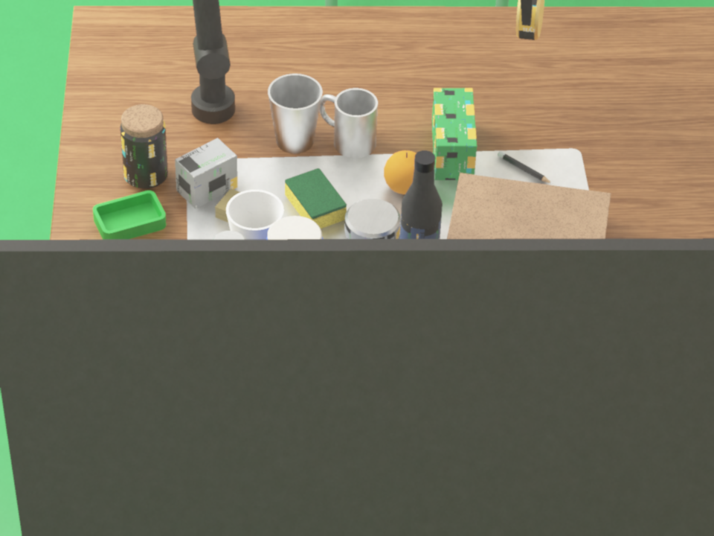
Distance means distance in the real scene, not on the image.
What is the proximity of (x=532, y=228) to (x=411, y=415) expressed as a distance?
0.513 metres

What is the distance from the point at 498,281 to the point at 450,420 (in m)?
0.271

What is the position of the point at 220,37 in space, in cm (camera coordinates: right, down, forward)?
(-21.4, -36.1, 338.7)

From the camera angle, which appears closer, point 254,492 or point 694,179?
point 254,492

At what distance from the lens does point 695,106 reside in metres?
3.547

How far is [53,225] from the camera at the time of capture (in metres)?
3.320

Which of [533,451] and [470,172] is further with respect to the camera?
[470,172]

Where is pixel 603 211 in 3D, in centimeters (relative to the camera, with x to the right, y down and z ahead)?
(37.5, -8.6, 328.9)

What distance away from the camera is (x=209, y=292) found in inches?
105.47

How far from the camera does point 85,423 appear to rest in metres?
2.852

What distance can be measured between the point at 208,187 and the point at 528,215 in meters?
0.496

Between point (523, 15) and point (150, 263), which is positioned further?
point (523, 15)

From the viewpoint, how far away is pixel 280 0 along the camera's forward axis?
4905mm

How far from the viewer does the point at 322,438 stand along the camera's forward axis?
2.887 meters

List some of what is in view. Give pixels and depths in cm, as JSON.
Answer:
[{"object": "box", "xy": [454, 132], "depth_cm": 337.8}]

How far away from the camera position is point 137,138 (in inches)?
130.06

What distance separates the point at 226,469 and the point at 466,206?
619mm

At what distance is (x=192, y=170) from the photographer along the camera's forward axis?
10.871 feet
